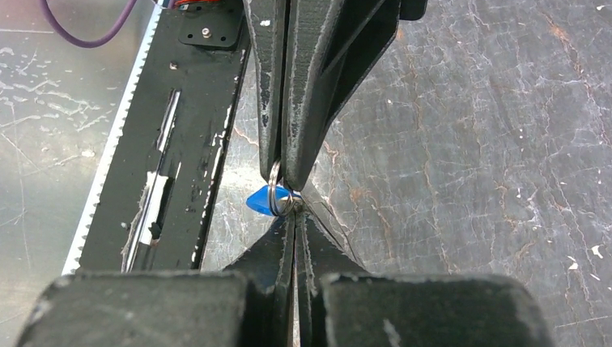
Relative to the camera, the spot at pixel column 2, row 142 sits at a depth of 14.9 inches.
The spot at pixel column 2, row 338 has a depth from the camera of 12.5 inches.
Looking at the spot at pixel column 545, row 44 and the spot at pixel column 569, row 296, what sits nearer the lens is the spot at pixel column 569, row 296.
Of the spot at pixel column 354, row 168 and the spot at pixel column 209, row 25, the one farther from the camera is the spot at pixel column 209, row 25.
